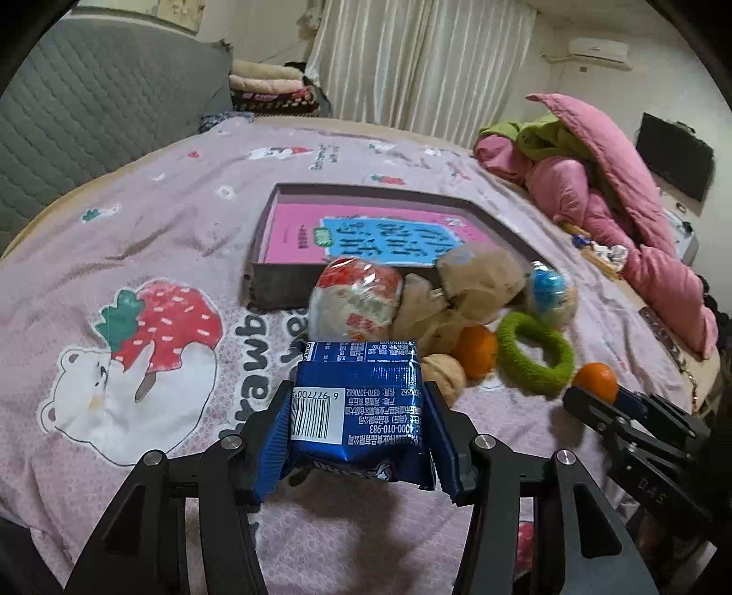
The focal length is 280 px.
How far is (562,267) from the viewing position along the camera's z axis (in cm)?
36.6

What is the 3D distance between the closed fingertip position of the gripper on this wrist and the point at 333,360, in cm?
2.8

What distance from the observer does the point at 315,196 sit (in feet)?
1.188

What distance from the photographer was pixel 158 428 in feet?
0.374

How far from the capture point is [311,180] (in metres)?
0.444

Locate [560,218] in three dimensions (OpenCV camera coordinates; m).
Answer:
(0.511, -0.246, 0.563)

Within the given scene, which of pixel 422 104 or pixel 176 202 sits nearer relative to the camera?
pixel 176 202

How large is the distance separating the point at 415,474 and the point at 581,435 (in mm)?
154

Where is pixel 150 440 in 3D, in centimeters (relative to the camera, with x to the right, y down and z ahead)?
(-11.2, 6.7, 10.8)

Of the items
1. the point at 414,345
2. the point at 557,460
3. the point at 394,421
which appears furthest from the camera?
the point at 414,345

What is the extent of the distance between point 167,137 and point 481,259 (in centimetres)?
115.5

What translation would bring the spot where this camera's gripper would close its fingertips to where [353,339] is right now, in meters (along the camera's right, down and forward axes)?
(-0.004, -0.021, 0.022)

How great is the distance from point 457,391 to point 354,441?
86 millimetres

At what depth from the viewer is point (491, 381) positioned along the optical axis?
18.3 cm

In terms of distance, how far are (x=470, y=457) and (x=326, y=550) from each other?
8.3 cm

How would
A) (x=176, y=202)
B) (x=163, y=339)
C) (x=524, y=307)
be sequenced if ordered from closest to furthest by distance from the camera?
(x=163, y=339) < (x=524, y=307) < (x=176, y=202)

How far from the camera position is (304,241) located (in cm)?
27.6

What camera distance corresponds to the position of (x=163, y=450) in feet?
0.348

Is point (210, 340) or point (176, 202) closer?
point (210, 340)

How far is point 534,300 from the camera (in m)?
0.209

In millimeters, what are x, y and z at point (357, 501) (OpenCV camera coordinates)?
(-2, 88, 112)

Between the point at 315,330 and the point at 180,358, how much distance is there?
0.088 m

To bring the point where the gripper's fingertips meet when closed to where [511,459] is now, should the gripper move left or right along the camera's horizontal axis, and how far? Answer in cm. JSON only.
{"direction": "right", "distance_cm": 4.3}

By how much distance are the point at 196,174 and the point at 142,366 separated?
40.3 cm

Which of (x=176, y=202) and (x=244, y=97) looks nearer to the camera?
(x=176, y=202)

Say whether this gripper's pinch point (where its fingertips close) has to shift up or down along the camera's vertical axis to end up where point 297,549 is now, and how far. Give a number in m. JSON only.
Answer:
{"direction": "down", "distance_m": 0.070}

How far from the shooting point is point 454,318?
6.44 inches
